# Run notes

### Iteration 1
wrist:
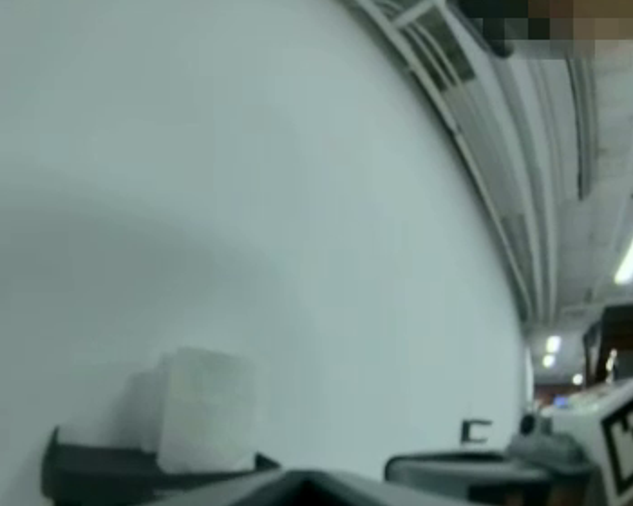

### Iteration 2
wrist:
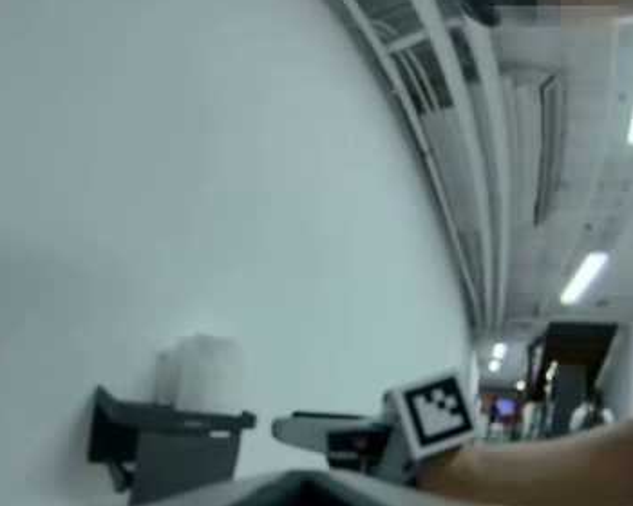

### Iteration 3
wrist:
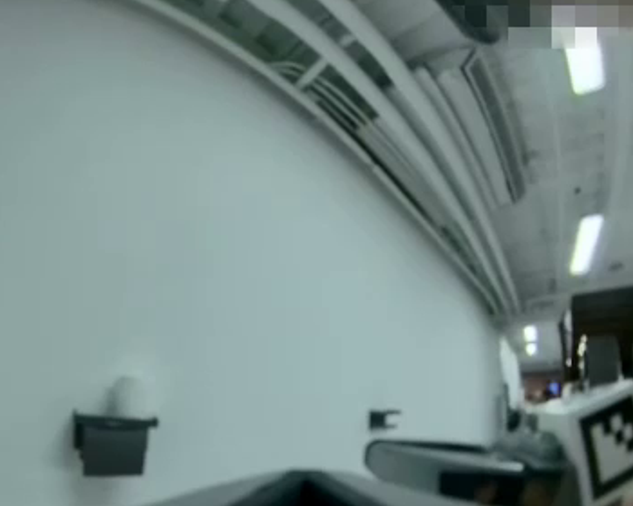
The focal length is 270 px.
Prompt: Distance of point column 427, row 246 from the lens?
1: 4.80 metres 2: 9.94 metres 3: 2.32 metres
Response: 3

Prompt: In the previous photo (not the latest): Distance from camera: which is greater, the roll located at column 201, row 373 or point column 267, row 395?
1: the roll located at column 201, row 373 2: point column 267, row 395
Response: 2

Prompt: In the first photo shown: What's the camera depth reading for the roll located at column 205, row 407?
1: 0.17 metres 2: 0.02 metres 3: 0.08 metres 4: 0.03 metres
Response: 1

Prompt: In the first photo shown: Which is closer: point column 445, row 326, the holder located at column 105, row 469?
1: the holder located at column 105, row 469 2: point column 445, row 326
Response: 1

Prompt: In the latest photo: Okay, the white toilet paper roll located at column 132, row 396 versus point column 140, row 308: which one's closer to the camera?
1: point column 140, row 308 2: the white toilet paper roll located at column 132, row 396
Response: 2

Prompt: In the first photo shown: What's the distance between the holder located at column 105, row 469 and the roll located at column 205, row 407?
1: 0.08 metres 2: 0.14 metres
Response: 1

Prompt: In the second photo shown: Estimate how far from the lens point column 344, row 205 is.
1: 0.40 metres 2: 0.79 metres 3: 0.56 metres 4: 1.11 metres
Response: 2

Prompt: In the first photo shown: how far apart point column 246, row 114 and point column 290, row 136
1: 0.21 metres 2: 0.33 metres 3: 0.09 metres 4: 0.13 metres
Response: 3

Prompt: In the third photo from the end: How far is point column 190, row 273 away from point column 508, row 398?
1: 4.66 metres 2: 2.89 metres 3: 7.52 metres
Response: 2

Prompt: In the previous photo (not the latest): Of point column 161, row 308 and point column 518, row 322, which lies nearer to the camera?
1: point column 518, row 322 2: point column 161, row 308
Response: 2

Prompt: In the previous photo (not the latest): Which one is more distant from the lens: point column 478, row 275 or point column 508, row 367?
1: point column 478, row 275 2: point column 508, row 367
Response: 2

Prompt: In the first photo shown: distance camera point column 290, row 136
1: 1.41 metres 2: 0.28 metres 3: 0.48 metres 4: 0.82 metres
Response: 3

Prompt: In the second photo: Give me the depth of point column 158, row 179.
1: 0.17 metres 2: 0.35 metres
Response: 2

